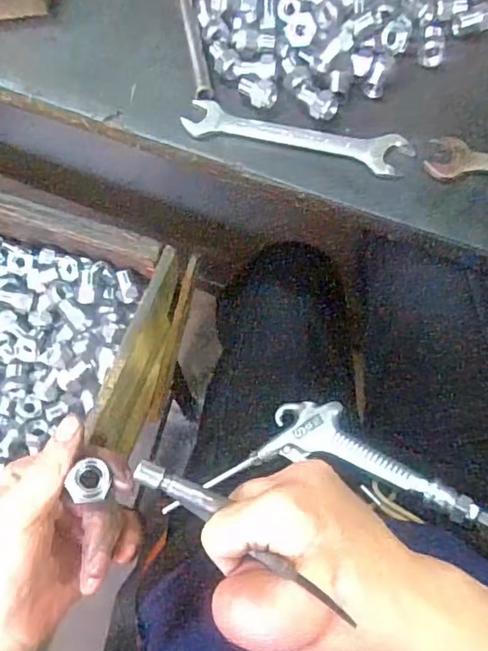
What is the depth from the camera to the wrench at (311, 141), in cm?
42.7
